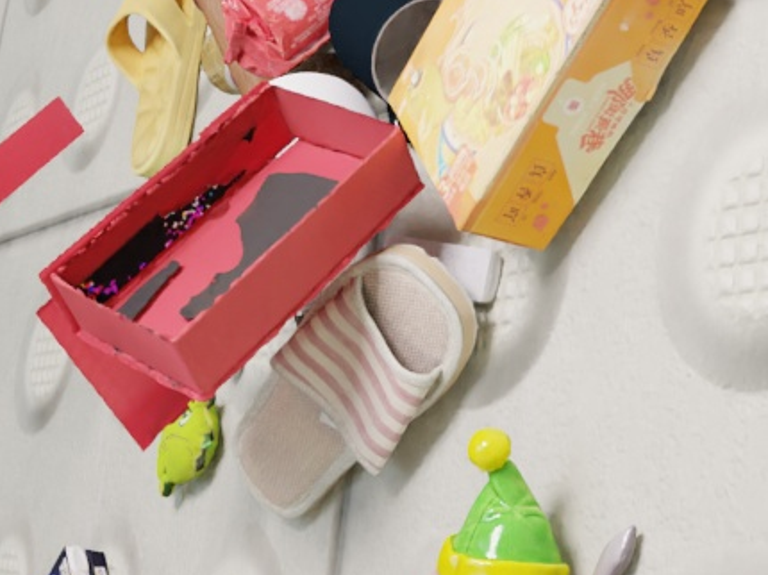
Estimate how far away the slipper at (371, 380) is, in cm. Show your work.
Edge pixels: (448, 270), (252, 491)
Physical size across the line of sight ≈ 19.4 cm
Apparent size = sqrt((448 - 252)^2 + (491 - 270)^2) = 295 px
Focal length ≈ 1640 px
Depth = focal length * physical size / apparent size = 1640 * 19.4 / 295 = 107.9 cm
